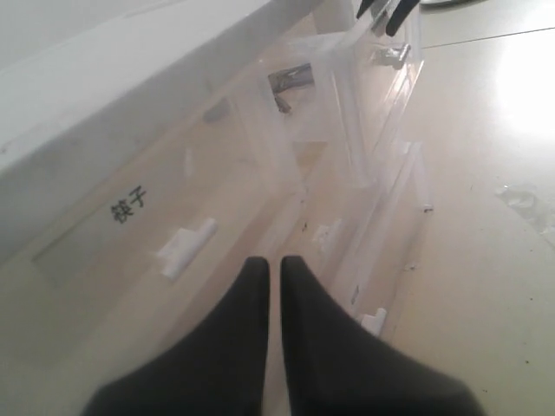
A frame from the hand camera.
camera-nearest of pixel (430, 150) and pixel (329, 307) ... pixel (329, 307)
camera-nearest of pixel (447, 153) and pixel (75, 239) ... pixel (75, 239)
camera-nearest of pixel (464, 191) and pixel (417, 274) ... pixel (417, 274)
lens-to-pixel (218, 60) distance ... 160mm
